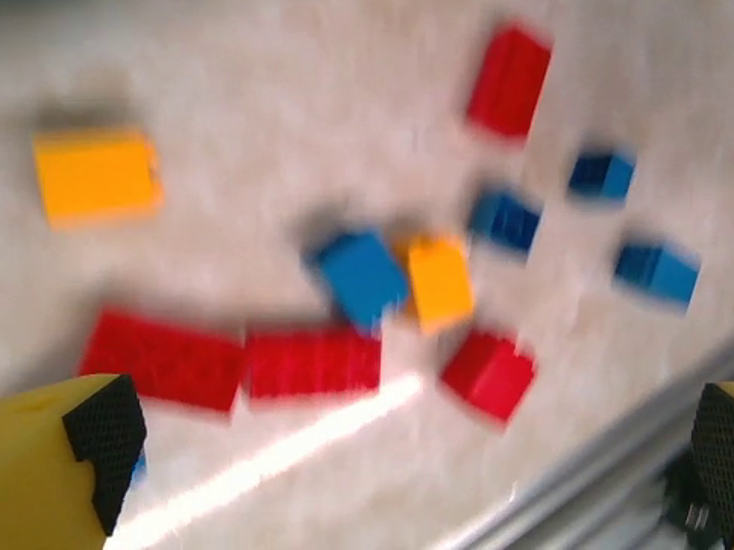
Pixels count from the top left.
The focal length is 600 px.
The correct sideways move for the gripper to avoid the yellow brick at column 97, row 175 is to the right.
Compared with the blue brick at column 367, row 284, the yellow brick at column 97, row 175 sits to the left in the photo.
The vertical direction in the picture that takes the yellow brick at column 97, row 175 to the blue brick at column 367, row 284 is down.
